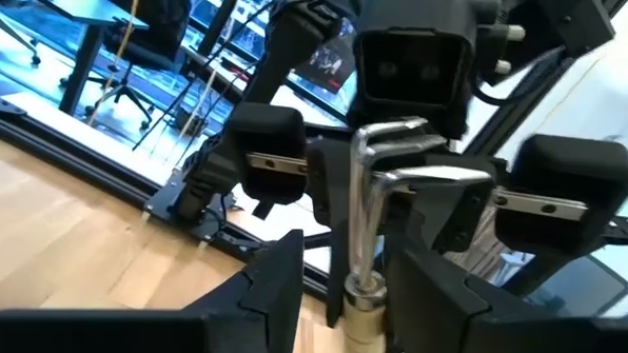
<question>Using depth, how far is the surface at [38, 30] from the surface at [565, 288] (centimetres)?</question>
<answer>462.9 centimetres</answer>
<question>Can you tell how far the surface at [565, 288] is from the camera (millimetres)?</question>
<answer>2415 millimetres</answer>
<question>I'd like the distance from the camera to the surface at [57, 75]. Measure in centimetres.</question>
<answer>259.6 centimetres</answer>
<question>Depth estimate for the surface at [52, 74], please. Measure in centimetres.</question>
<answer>257.0 centimetres</answer>
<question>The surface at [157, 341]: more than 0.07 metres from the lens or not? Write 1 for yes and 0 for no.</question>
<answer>0</answer>
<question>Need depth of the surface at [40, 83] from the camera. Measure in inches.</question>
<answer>92.8 inches</answer>
